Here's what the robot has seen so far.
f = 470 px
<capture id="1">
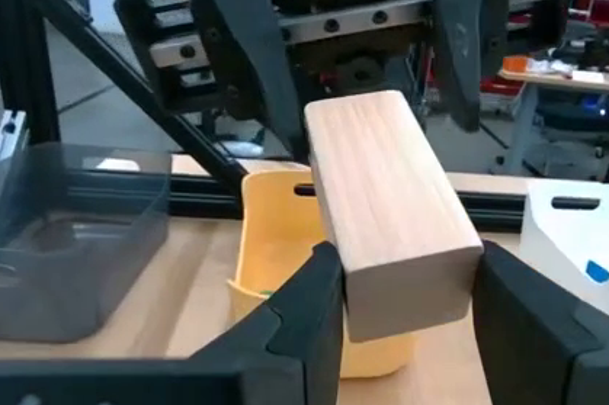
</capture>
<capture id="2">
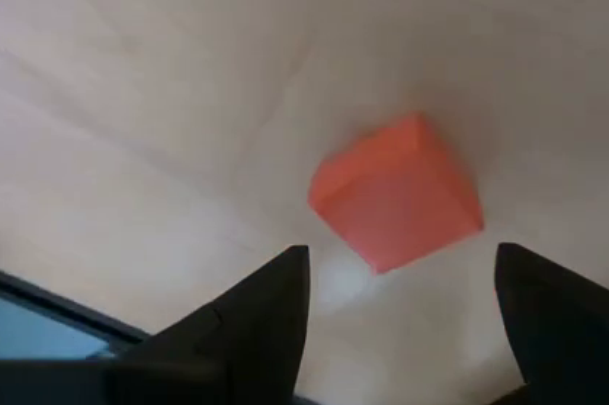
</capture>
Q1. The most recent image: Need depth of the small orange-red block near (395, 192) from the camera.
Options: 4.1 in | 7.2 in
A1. 4.1 in

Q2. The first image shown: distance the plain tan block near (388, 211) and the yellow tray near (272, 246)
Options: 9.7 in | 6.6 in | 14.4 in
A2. 14.4 in

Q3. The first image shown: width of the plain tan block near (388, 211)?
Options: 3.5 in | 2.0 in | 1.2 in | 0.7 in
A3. 1.2 in

